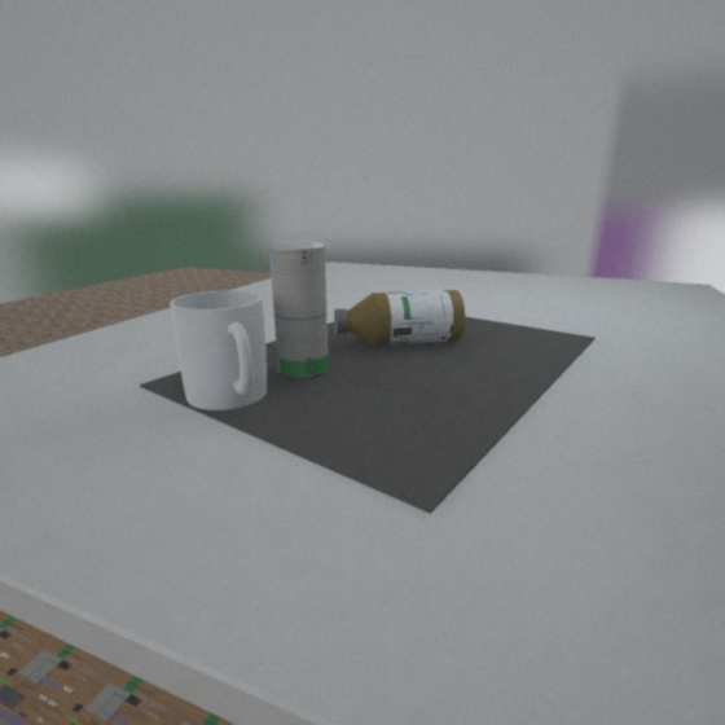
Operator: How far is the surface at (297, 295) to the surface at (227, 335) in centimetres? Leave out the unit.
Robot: 8.4
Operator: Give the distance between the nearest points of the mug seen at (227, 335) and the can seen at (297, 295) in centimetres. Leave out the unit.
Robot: 2.0
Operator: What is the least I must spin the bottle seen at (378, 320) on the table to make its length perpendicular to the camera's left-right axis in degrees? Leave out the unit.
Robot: 79
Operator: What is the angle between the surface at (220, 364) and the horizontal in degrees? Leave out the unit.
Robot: 88
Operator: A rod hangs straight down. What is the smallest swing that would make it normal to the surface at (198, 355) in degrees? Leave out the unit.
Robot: 89
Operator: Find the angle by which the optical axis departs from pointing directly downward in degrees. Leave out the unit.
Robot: 70
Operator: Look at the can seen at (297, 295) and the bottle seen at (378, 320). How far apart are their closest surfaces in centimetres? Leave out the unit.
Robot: 5.0
